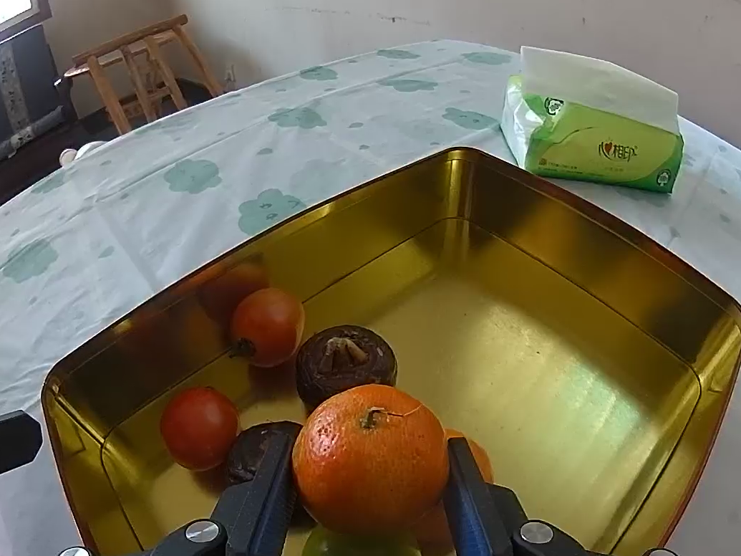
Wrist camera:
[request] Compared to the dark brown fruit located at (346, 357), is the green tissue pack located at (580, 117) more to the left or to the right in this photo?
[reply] right
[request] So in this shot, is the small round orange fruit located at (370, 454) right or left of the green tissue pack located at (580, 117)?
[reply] left
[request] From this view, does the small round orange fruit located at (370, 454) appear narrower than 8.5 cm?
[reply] yes
